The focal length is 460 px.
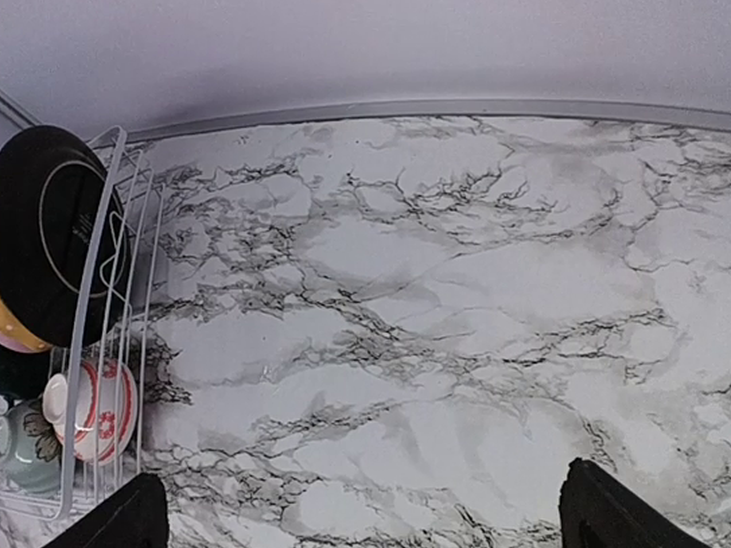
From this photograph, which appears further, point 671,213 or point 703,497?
point 671,213

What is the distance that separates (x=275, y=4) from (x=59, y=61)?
0.391m

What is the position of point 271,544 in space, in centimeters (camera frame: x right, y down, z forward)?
(-7.4, 21.4, 31.9)

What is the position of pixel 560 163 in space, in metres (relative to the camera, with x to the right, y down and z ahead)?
(0.166, -0.093, 0.363)

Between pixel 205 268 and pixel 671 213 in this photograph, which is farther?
pixel 205 268

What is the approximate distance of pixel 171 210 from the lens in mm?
523

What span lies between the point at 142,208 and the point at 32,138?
217 mm

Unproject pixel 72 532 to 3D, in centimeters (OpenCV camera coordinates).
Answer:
(-5.2, 4.6, 6.2)

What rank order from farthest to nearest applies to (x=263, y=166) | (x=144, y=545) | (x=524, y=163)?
(x=263, y=166), (x=524, y=163), (x=144, y=545)

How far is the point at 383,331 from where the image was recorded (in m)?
0.362

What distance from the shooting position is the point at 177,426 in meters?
0.395

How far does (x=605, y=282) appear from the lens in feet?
1.024

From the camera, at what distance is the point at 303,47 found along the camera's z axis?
1.424ft

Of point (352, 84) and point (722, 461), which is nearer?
point (722, 461)

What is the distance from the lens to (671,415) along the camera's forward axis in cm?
25.8

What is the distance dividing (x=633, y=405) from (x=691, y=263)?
0.117 meters

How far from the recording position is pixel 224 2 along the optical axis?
39.2cm

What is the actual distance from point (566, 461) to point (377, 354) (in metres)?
0.162

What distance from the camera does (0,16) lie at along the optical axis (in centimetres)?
44.1

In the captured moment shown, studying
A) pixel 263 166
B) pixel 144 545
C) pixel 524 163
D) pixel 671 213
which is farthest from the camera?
pixel 263 166

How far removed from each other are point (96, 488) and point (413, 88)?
0.535 m

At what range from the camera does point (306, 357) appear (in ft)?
1.237

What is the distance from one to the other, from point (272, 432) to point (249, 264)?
0.542 feet
